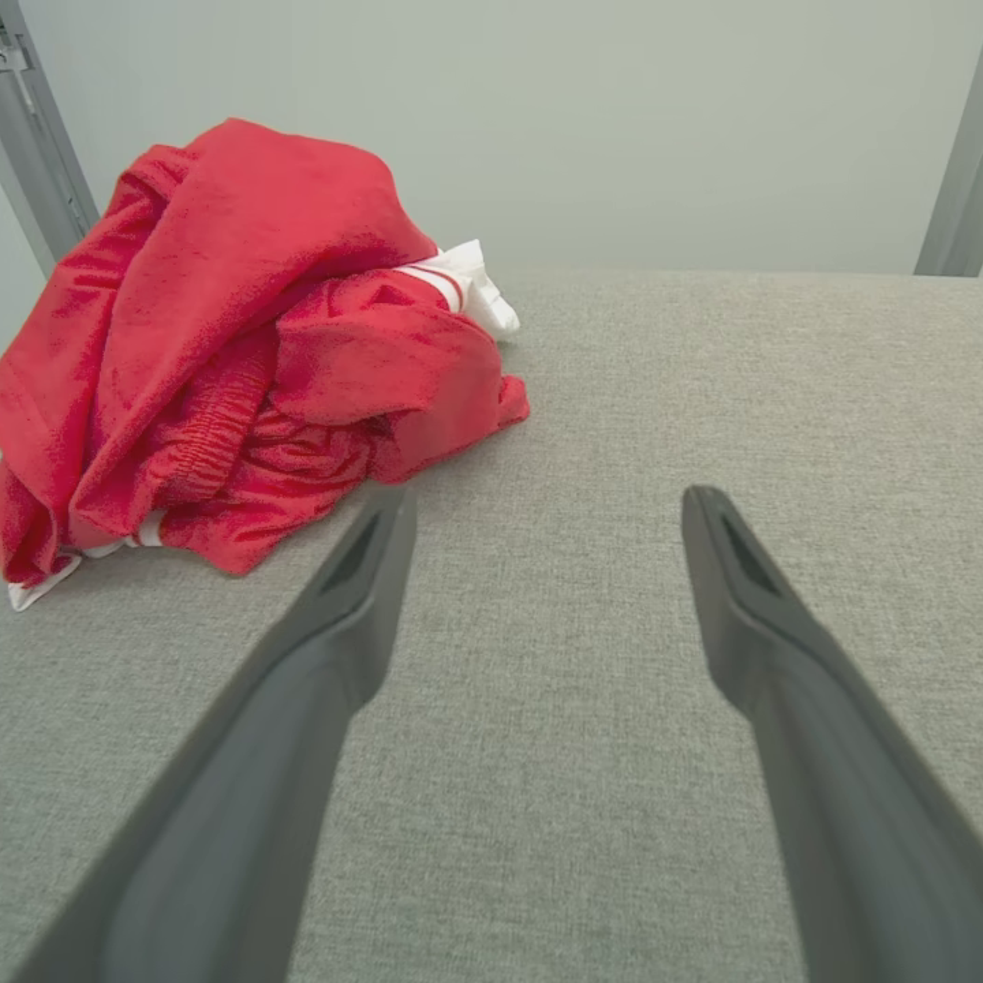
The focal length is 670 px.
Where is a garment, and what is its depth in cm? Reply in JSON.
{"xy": [240, 355], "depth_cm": 25.3}
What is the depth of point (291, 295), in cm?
25.4
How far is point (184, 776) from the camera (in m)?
0.061
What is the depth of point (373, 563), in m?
0.087
